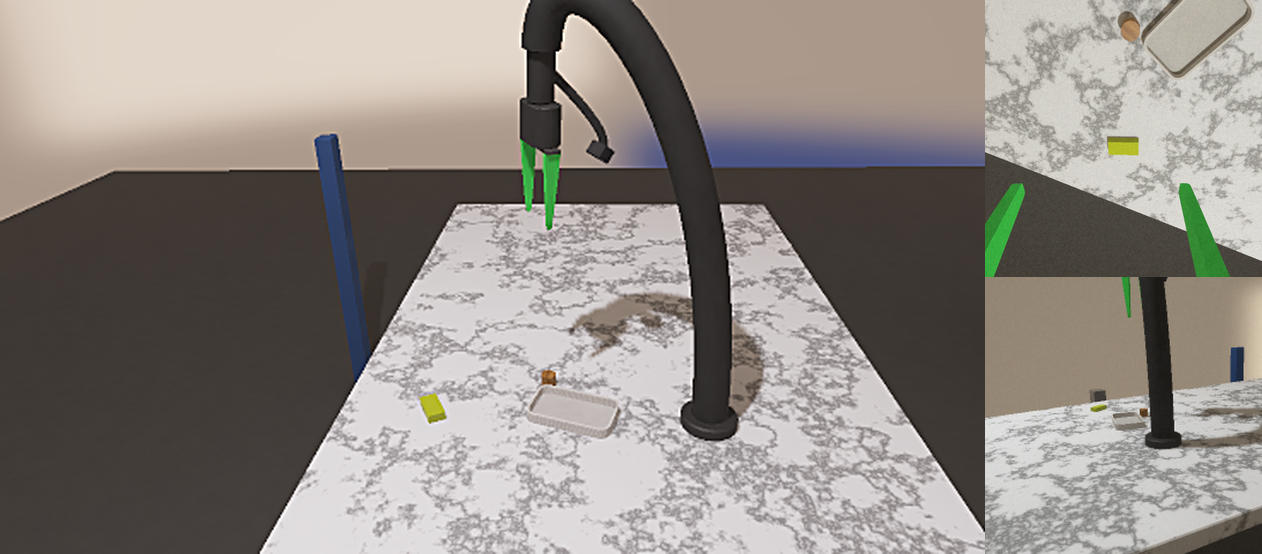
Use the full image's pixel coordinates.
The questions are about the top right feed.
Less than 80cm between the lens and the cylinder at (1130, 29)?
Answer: yes
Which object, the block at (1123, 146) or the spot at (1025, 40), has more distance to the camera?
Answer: the block at (1123, 146)
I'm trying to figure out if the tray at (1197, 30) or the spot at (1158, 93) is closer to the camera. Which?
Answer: the tray at (1197, 30)
